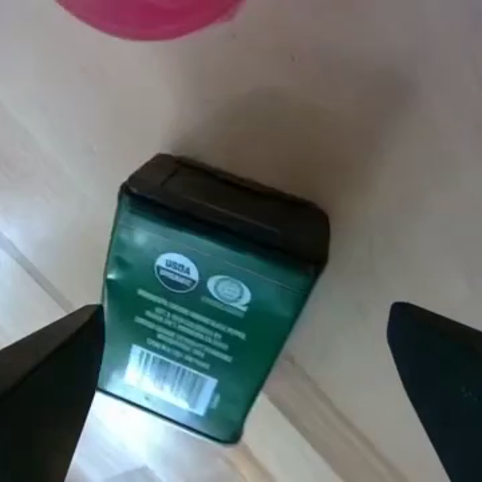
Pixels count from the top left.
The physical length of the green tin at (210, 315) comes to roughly 8.5 centimeters.
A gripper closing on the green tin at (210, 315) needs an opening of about 5.6 centimeters.
